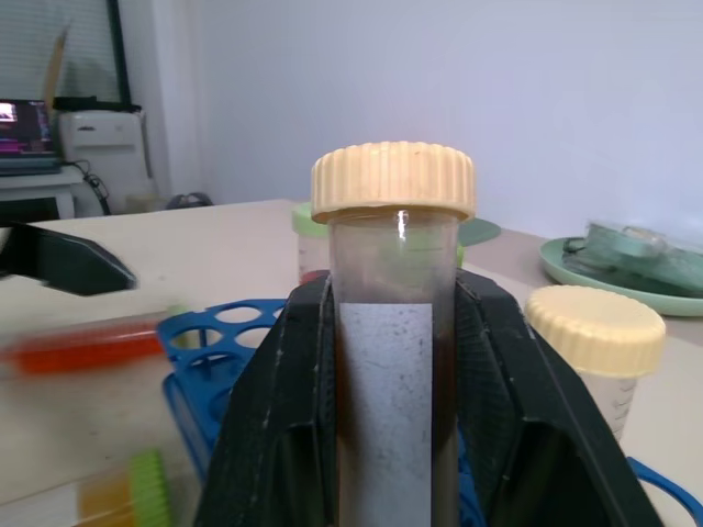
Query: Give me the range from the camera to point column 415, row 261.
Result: approx. 7.9 cm
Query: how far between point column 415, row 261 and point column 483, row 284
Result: approx. 1.7 cm
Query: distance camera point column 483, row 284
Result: approx. 8.5 cm
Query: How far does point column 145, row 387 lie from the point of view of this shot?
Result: approx. 26.5 cm
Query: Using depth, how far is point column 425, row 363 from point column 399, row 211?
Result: approx. 2.8 cm
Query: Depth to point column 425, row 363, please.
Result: approx. 7.8 cm
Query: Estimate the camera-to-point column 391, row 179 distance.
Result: approx. 7.5 cm
